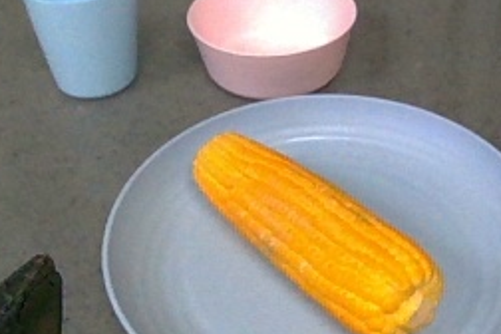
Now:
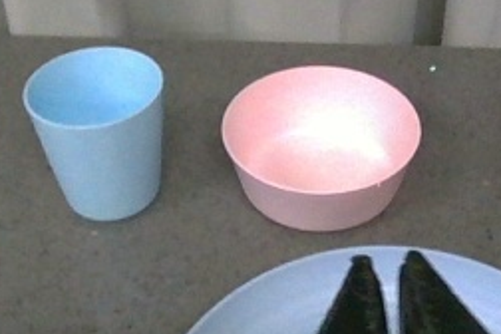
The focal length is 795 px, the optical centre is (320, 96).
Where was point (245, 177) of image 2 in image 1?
[206, 52]
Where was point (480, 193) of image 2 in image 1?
[412, 72]
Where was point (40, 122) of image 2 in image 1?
[31, 0]
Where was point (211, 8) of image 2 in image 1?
out of view
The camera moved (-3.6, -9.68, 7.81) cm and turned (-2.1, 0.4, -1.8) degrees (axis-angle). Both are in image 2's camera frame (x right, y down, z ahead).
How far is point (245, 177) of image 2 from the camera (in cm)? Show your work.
Same point in image 1: (206, 52)
Lens distortion: small
Corrected for the turn = (206, 52) rotated by (2.1, -0.4, 1.8) degrees = (202, 19)
Disparity in y = 19 - 177 = -158 px
Pixels from centre = 19 - 96 = -77 px
Depth = (focal length * move down - pixels from centre * move ahead) / disparity = (795 * (-9.68) - (-77) * 7.81) / (-158) = (-7695.6 - (-601.37)) / (-158) = -7094.23 / (-158) = 44.9 cm
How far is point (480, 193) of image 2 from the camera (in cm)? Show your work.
Same point in image 1: (412, 72)
Lens distortion: small
Corrected for the turn = (412, 72) rotated by (2.1, -0.4, 1.8) degrees = (408, 46)
Disparity in y = 46 - 193 = -147 px
Pixels from centre = 46 - 96 = -50 px
Depth = (focal length * move down - pixels from centre * move ahead) / disparity = (795 * (-9.68) - (-50) * 7.81) / (-147) = (-7695.6 - (-390.5)) / (-147) = -7305.1 / (-147) = 49.7 cm
